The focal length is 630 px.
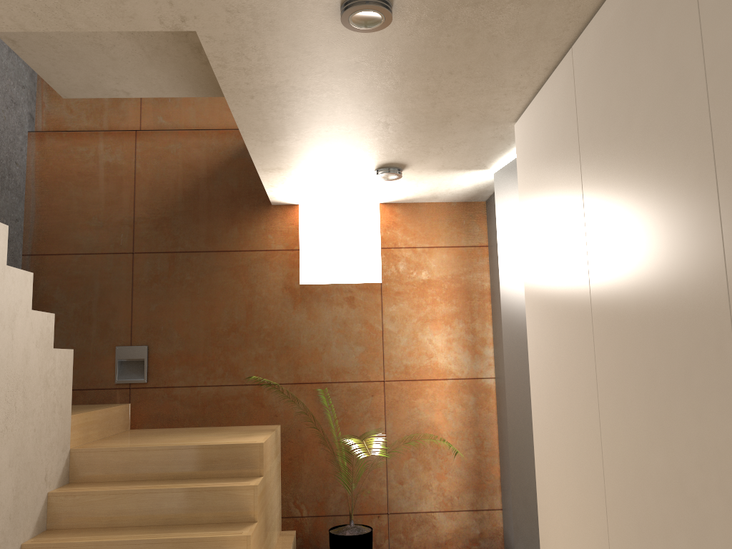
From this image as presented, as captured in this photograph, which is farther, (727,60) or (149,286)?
(149,286)

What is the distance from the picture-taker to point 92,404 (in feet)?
14.6

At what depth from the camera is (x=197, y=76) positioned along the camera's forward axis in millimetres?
3254

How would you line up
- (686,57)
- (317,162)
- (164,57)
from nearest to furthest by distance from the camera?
1. (686,57)
2. (164,57)
3. (317,162)

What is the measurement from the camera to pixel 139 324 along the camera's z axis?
14.9ft

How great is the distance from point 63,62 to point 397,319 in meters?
2.67

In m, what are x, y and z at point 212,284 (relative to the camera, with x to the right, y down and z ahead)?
(-1.12, 0.07, 4.61)

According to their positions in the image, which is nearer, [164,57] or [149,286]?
[164,57]

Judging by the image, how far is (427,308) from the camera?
4.65 m

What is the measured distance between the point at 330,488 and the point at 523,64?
314cm

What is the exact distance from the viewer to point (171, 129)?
4.76 meters

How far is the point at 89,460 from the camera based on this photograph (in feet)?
11.3

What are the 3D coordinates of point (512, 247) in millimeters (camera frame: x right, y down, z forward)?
(853, -156, 3701)

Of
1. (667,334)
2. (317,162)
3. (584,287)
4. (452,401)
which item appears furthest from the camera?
(452,401)

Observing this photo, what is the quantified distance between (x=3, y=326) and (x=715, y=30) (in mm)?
2874

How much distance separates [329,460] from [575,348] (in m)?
2.32

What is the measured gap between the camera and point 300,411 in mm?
4514

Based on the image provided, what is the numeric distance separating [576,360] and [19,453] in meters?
2.50

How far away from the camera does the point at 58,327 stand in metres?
4.53

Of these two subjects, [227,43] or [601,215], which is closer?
[601,215]

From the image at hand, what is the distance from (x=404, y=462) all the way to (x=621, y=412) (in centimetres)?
268

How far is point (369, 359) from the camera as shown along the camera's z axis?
458 cm

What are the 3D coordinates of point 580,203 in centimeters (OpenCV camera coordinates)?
(79, -26, 234)
